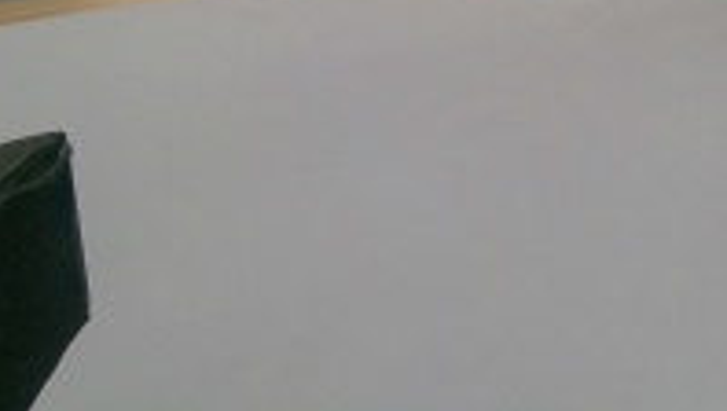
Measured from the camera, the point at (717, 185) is 28 centimetres away.
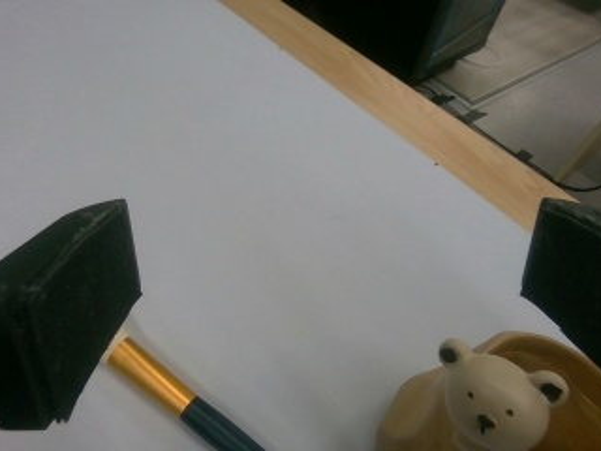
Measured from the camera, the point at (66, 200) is 26 centimetres away.
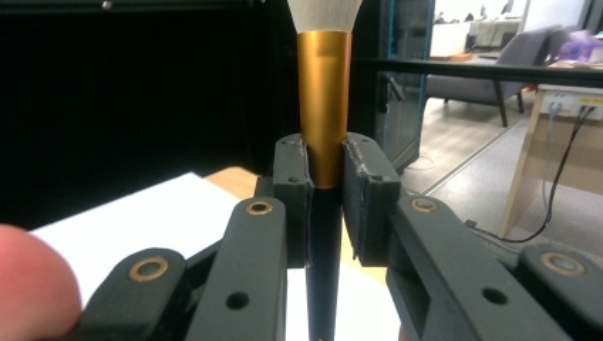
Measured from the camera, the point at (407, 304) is 7 centimetres away.
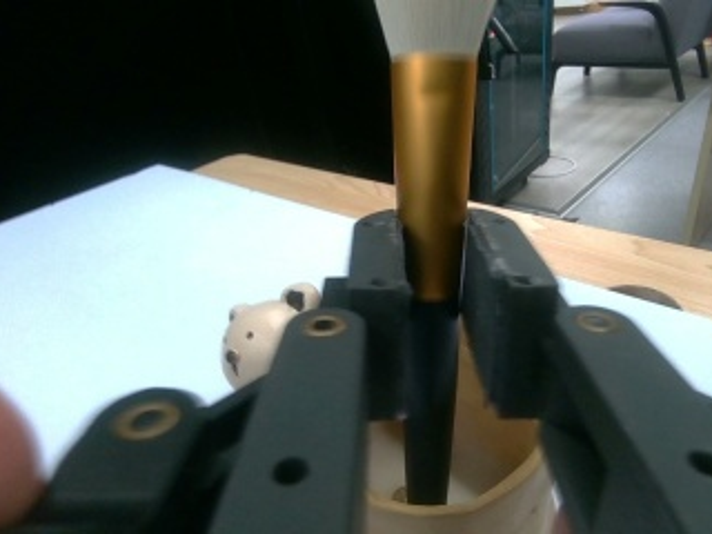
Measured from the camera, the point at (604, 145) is 225 centimetres away.
